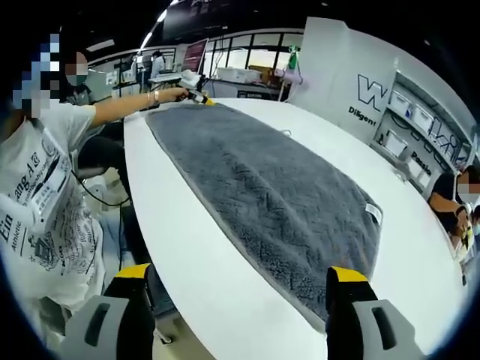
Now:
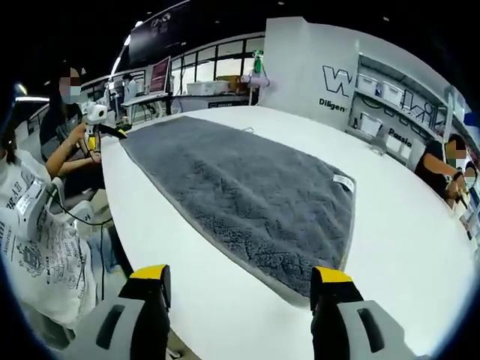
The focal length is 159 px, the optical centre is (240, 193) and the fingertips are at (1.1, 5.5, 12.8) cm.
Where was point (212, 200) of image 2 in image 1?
[256, 218]
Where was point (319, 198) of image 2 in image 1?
[353, 229]
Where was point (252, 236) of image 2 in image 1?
[298, 268]
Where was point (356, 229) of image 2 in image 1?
[377, 266]
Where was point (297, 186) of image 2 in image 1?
[335, 211]
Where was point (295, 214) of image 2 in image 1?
[333, 245]
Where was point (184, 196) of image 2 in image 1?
[226, 207]
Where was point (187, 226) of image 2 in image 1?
[228, 245]
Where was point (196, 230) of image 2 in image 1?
[239, 252]
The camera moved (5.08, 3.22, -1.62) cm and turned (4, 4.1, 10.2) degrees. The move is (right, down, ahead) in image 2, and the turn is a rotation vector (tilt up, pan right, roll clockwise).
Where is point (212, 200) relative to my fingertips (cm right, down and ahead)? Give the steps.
Match in image 1: (256, 218)
Lens distortion: small
Corrected for the turn = (256, 218) rotated by (-4, -4.1, -10.2) degrees = (250, 227)
Disparity in x = 250 - 212 = 38 px
Pixels from centre = 250 - 240 = 10 px
Depth = (focal length * move right - pixels from centre * move ahead) / disparity = (159 * 5.08 - 10 * (-1.62)) / 38 = (807.72 - (-16.2)) / 38 = 823.92 / 38 = 21.7 cm
Right of the camera = (x - centre x) * depth / focal length = (212 - 240) * 21.7 / 159 = -3.8 cm
Down from the camera = (y - centre y) * depth / focal length = (200 - 193) * 21.7 / 159 = 1.0 cm
From the fingertips = (right, down, depth) - fingertips = (-3.8, 1.0, 21.7) - (1.1, 5.5, 12.8) = (-4.9, -4.5, 8.9) cm
Between the fingers? no
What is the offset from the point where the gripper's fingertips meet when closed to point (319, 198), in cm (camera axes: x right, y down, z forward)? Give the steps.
Match in image 1: (353, 229)
Lens distortion: too large to triangulate
Depth ≈ 23.2 cm
Right of the camera ≈ 12.6 cm
Down from the camera ≈ 0.8 cm
From the fingertips = (right, down, depth) - fingertips = (12.6, 0.8, 23.2) - (1.1, 5.5, 12.8) = (11.5, -4.7, 10.4) cm
Between the fingers? no
